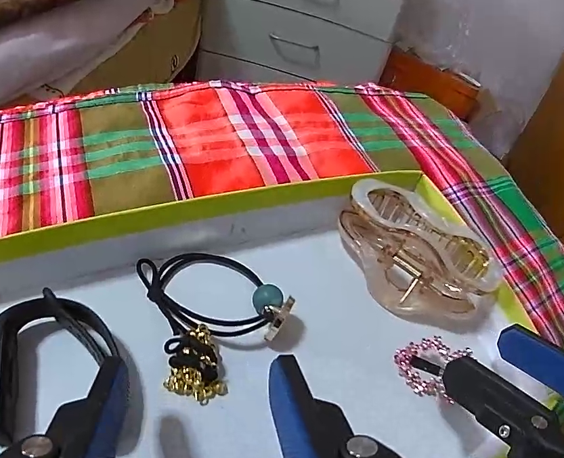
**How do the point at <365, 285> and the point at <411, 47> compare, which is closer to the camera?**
the point at <365, 285>

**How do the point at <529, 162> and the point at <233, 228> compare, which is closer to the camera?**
the point at <233, 228>

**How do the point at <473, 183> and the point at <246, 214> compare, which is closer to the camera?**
the point at <246, 214>

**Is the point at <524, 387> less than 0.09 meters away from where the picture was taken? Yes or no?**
no

